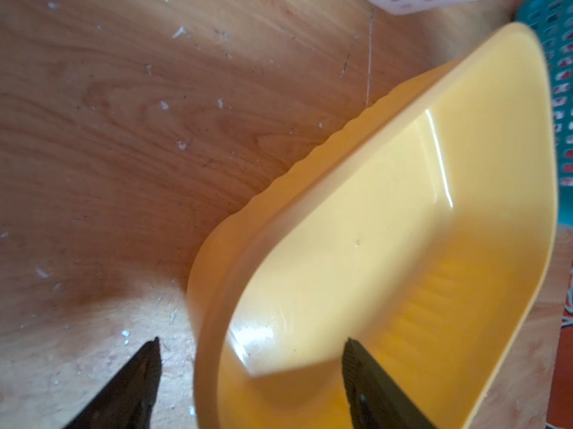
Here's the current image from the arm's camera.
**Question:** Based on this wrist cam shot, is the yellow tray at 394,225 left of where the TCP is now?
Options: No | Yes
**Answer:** No

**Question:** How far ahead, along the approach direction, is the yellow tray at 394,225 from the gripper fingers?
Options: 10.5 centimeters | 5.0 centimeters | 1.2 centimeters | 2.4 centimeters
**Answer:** 10.5 centimeters

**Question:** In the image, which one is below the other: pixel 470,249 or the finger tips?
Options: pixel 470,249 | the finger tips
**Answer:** the finger tips

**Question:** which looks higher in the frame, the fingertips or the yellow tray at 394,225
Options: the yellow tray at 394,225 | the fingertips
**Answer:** the yellow tray at 394,225

